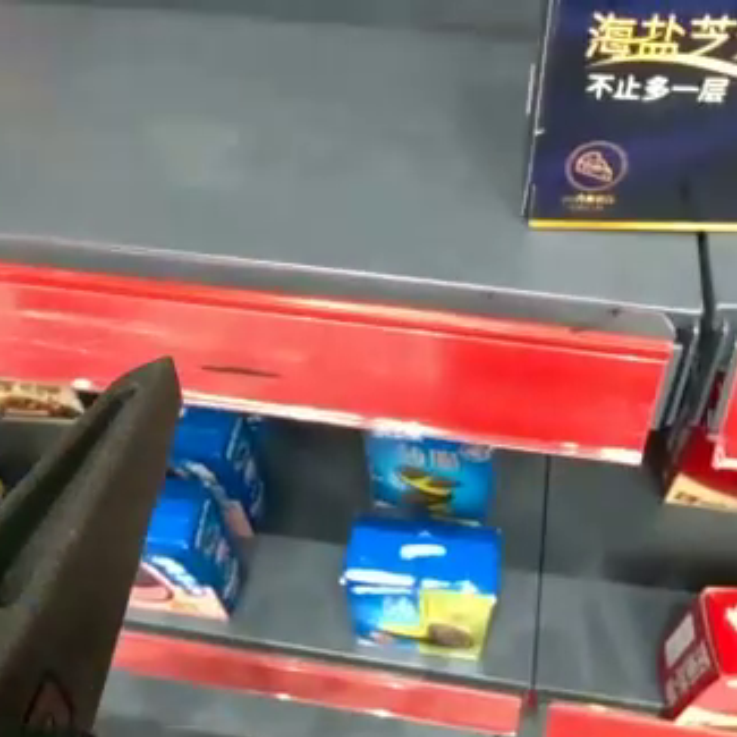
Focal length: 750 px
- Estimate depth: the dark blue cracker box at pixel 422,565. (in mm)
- 459 millimetres
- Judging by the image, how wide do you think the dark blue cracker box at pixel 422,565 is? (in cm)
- 9.4 centimetres
